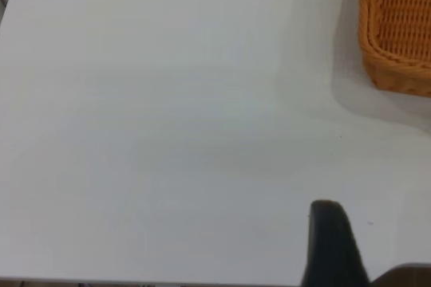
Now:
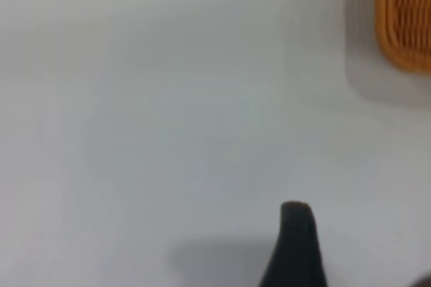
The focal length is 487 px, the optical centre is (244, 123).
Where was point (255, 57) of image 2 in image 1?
[253, 69]
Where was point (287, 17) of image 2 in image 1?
[284, 41]
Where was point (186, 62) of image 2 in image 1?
[191, 68]
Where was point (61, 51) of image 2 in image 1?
[82, 50]
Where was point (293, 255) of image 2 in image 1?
on the gripper
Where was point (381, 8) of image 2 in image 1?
[364, 19]
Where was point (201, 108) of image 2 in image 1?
[200, 106]
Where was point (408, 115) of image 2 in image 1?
[386, 128]
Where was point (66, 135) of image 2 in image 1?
[74, 119]
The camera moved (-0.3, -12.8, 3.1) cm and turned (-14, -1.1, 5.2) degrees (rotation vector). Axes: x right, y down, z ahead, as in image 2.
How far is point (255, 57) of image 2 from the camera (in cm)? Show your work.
In image 1: (253, 69)
Lens distortion: small
Corrected for the turn = (253, 69) rotated by (14, 1.1, -5.2) degrees = (252, -58)
Parallax in y = -58 − 57 = -115 px
Pixels from centre = -58 − 123 = -181 px
Depth = (focal length × move down − pixels from centre × move ahead) / parallax = (487 × (-12.8) − (-181) × 3.1) / (-115) = (-6233.6 − (-561.1)) / (-115) = -5672.5 / (-115) = 49.3 cm
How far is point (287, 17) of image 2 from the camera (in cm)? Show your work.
In image 1: (284, 41)
Lens distortion: small
Corrected for the turn = (284, 41) rotated by (14, 1.1, -5.2) degrees = (283, -94)
Parallax in y = -94 − 17 = -111 px
Pixels from centre = -94 − 123 = -217 px
Depth = (focal length × move down − pixels from centre × move ahead) / parallax = (487 × (-12.8) − (-217) × 3.1) / (-111) = (-6233.6 − (-672.7)) / (-111) = -5560.9 / (-111) = 50.1 cm
